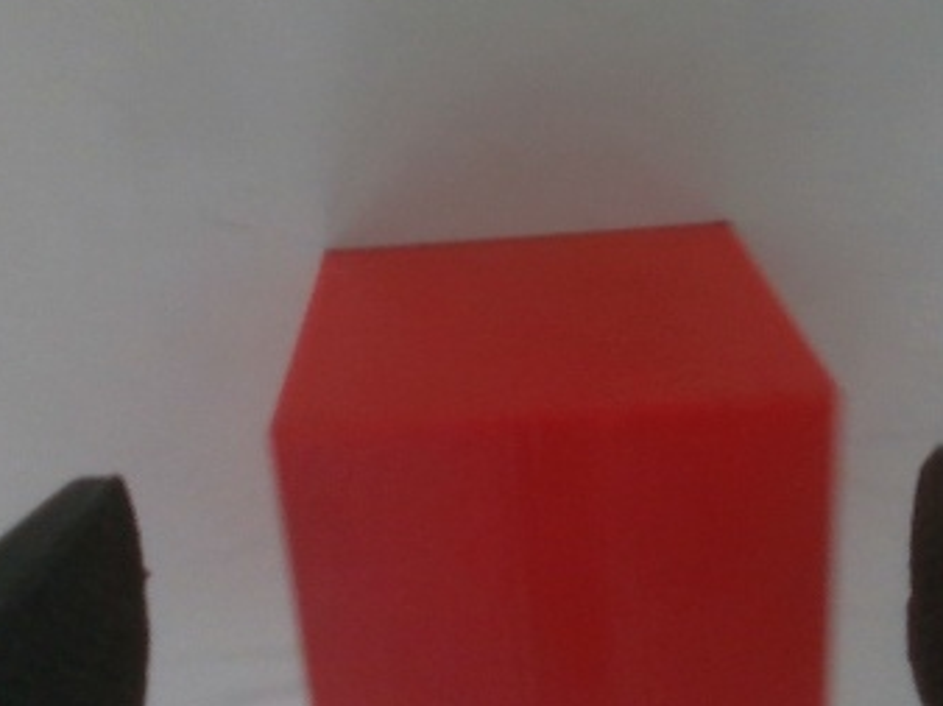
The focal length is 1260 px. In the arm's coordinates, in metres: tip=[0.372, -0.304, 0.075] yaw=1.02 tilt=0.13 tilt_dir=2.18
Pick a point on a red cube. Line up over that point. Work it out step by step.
Red cube: pixel (551, 431)
Where the gripper would land: (552, 547)
Gap right in the picture: about -0.001 m
Gap up in the picture: about 0.013 m
Picture right, in the arm's axes = (cos(yaw), sin(yaw)) = (cos(1.02), sin(1.02)) = (0.523, 0.852)
Picture up, in the arm's axes = (-sin(yaw), cos(yaw)) = (-0.852, 0.523)
Move = gap right * picture right + gap up * picture up = -0.001 * (0.523, 0.852) + 0.013 * (-0.852, 0.523) = (-0.012, 0.006) m
Target = tip + move = (0.372, -0.304) + (-0.012, 0.006) = (0.360, -0.298) m
Length of the move = sqrt((-0.012)^2 + 0.006^2) = 0.013 m
Lined up already (within 0.02 m)? 0.013 < 0.02, so yes
